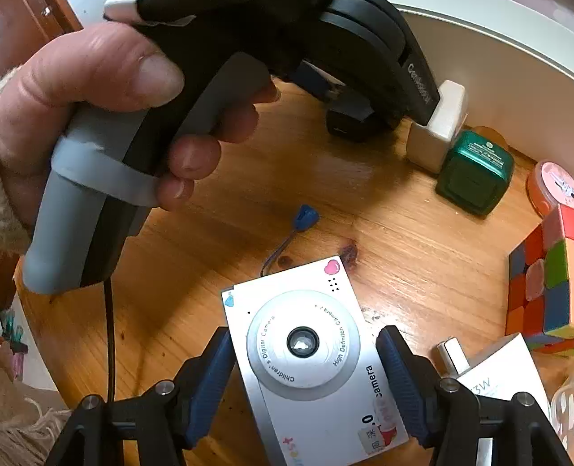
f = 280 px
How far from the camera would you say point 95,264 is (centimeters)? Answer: ~8.0 centimeters
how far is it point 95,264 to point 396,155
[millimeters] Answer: ~177 millimeters
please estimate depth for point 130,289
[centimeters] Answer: ~17.0 centimeters
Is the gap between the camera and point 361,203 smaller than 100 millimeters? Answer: no
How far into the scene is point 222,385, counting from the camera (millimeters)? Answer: ~91 millimeters
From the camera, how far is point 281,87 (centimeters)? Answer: ~23.5 centimeters
